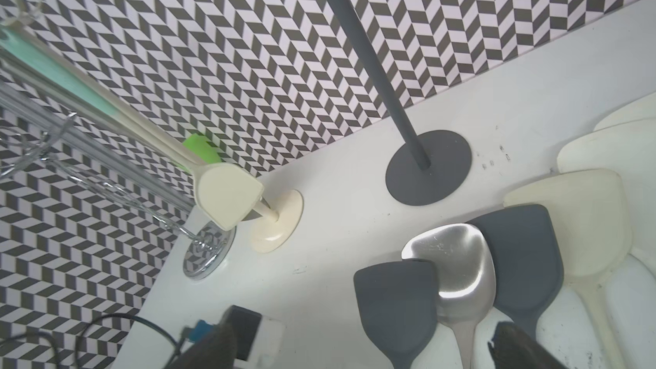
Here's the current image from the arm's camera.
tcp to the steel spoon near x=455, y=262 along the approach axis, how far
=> 15.2 cm
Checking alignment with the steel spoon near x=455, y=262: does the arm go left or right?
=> Right
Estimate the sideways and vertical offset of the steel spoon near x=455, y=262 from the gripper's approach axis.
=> Right 11.5 cm / down 11.0 cm
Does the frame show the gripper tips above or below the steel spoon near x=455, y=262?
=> Below
